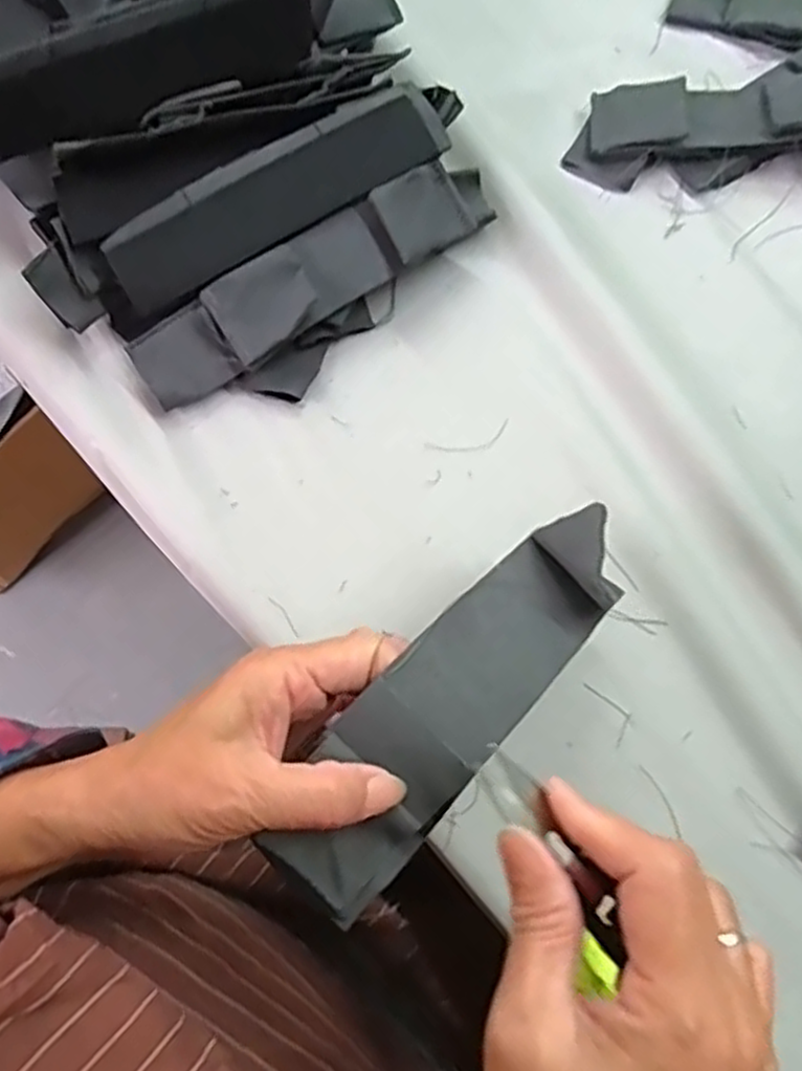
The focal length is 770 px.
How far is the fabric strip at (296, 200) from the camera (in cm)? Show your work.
Opposite edges: (117, 281), (431, 105)
True size ≈ 19.3 cm
Apparent size = √((431 − 117)² + (281 − 105)²) = 360 px
Distance = focal length × true size ÷ apparent size = 770 × 19.3 ÷ 360 = 41.3 cm
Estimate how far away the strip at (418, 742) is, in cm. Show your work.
Opposite edges: (602, 504), (299, 881)
True size ≈ 17.8 cm
Apparent size = √((602 − 299)² + (881 − 504)²) = 484 px
Distance = focal length × true size ÷ apparent size = 770 × 17.8 ÷ 484 = 28.3 cm
